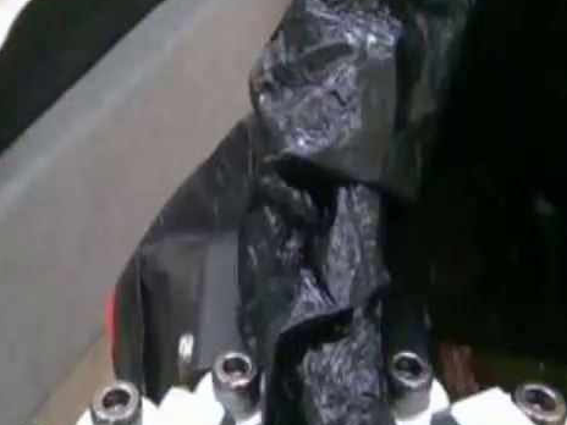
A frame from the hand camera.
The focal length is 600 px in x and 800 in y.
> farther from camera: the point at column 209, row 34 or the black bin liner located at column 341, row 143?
I think the point at column 209, row 34.
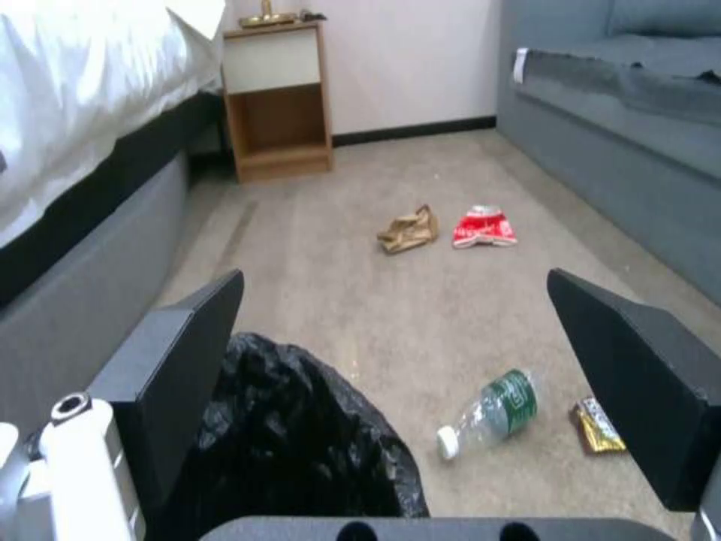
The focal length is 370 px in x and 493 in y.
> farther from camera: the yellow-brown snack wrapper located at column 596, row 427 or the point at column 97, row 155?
I think the point at column 97, row 155.
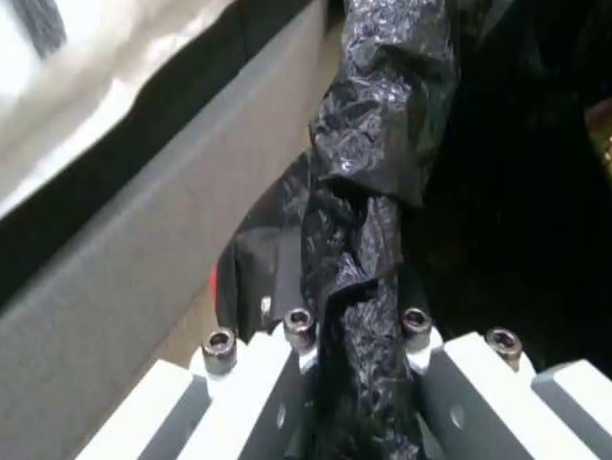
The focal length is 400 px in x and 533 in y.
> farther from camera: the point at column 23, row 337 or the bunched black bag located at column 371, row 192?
I think the point at column 23, row 337.
